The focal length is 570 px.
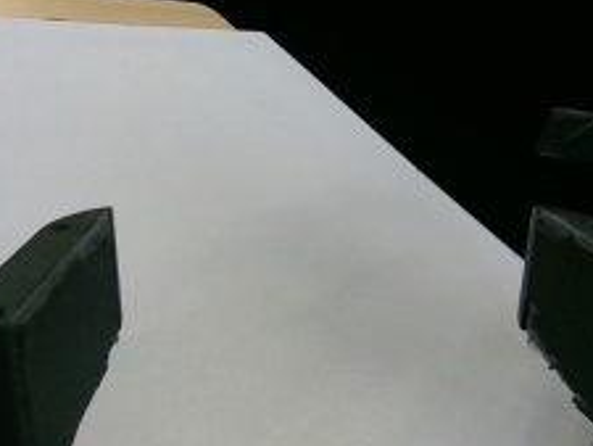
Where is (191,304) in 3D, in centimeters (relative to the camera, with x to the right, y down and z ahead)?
(-5.8, 4.5, 31.4)

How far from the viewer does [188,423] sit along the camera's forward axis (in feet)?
0.856

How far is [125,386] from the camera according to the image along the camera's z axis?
259 mm

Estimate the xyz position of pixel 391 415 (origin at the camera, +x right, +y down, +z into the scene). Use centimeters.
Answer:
(5.3, 10.9, 33.0)

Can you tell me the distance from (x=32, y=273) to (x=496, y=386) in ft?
1.293

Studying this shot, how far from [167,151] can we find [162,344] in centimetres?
16.7

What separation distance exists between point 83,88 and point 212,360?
9.24 inches

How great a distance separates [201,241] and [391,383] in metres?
0.144

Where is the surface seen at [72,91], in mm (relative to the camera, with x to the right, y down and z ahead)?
(-161, -94, 400)

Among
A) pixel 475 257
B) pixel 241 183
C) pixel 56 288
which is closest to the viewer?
pixel 56 288

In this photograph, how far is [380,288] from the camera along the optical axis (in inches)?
16.39

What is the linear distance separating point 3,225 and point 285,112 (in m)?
0.320

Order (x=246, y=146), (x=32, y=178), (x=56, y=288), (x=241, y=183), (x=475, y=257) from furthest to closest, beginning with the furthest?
1. (x=475, y=257)
2. (x=246, y=146)
3. (x=241, y=183)
4. (x=32, y=178)
5. (x=56, y=288)

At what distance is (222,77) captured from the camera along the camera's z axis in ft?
1.770

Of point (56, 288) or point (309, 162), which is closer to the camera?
point (56, 288)

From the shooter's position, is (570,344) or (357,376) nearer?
(570,344)

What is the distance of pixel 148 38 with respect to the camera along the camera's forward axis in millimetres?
523

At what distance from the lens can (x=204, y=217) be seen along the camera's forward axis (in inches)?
14.67

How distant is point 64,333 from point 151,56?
1.564 feet

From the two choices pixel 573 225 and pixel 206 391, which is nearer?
pixel 573 225

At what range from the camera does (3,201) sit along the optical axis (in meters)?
0.298

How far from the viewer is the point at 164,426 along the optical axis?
0.254 meters

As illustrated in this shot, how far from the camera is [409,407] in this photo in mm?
342
